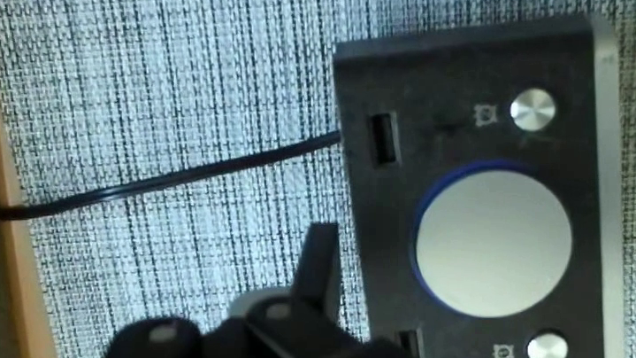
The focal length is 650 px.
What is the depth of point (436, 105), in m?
0.150
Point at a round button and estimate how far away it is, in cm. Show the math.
Position in the image: (494, 229)
Opposite edges: (415, 243), (571, 243)
Size in the image = 571 - 415 = 156 px
Actual size ~ 3.8 cm
Distance = focal length * actual size / size in the image = 650 * 3.8 / 156 = 15.8 cm
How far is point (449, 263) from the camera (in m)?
0.155
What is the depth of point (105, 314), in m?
0.233
